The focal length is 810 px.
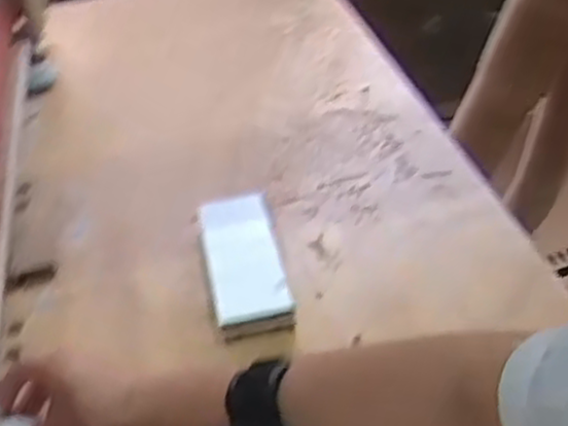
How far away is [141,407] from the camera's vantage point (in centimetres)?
51.8

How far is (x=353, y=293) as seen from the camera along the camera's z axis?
0.690 meters

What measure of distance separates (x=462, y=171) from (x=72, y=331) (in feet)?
1.352

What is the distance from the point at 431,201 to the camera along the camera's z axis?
79.4cm

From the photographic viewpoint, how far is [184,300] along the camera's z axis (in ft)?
2.291

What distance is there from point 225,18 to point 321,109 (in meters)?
0.382

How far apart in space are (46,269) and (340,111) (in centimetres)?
38.6

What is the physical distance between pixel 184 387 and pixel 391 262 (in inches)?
10.68

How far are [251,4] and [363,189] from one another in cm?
52.8

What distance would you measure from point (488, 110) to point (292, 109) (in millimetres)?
693

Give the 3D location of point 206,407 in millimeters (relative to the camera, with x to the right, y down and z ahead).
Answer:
(-49, 124, 517)

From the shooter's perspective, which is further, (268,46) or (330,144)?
(268,46)

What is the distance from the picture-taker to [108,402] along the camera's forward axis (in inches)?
20.53

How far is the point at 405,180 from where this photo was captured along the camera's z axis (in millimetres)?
811

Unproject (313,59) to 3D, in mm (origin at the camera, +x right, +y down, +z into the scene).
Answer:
(38, -197, 1035)

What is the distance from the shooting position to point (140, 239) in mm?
798

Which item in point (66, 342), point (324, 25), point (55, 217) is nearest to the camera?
point (66, 342)

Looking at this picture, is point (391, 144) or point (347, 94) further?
point (347, 94)

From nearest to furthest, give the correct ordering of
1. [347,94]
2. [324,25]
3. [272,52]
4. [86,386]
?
[86,386] → [347,94] → [324,25] → [272,52]

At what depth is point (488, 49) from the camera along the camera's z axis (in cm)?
135.8

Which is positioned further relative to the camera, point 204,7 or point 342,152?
point 204,7

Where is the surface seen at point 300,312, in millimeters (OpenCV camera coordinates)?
(14, 81, 658)

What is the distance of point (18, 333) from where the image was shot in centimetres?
69.1
